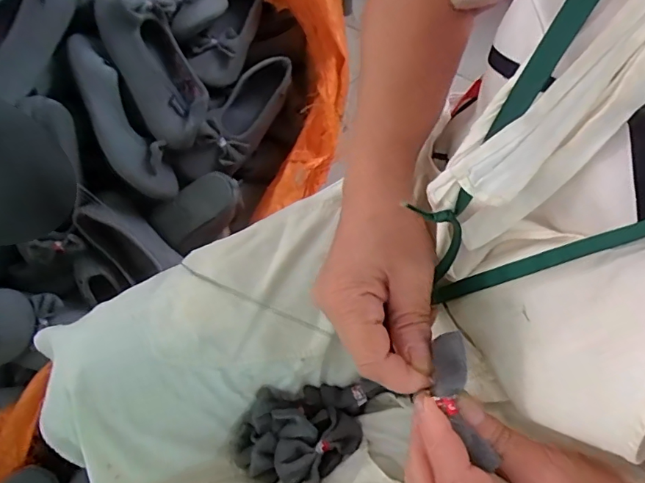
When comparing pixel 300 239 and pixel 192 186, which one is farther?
pixel 192 186

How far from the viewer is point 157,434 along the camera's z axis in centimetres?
37.3

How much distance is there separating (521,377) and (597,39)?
0.163m

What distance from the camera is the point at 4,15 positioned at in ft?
2.040

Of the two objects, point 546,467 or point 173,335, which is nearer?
point 546,467

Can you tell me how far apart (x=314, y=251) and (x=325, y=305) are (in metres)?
0.129

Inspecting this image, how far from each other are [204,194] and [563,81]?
543 mm

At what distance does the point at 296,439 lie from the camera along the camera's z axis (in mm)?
378

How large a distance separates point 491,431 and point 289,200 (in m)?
0.434

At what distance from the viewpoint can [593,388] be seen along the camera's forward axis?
0.645 ft

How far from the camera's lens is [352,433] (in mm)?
390

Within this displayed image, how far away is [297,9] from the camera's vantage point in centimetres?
79.7

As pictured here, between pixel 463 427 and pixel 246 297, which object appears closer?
pixel 463 427

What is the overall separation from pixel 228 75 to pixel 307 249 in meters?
0.444

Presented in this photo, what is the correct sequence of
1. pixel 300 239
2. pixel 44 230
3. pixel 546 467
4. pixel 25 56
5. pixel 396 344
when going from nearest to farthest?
pixel 546 467 → pixel 396 344 → pixel 300 239 → pixel 25 56 → pixel 44 230

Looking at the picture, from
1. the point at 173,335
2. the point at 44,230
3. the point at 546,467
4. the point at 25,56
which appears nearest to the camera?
the point at 546,467

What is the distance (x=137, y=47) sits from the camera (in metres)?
0.640

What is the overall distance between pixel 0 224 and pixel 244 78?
399 mm

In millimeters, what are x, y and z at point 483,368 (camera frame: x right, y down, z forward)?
(108, 86, 320)

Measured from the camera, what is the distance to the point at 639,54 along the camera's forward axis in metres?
0.162

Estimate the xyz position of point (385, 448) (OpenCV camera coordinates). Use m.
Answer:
(0.049, 0.160, 0.367)

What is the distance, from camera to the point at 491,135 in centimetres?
19.9

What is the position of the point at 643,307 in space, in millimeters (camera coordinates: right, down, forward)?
(119, 25, 176)
